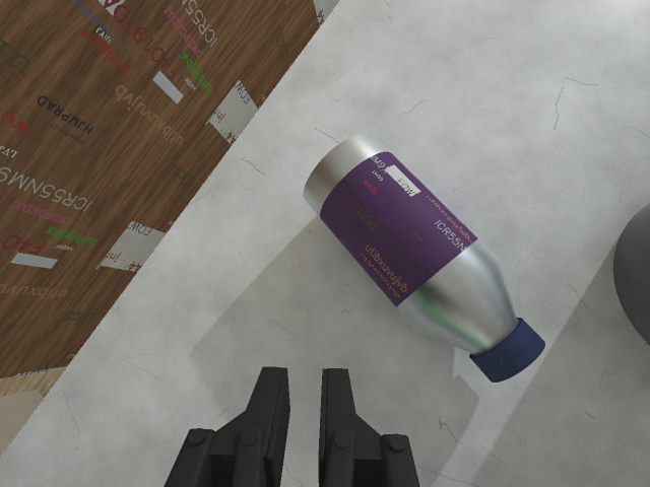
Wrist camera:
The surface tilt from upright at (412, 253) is 77 deg.
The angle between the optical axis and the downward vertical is 16 deg.
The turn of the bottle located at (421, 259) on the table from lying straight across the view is 51 deg.
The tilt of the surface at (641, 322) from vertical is 7 deg.
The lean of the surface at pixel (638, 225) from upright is 7 deg.
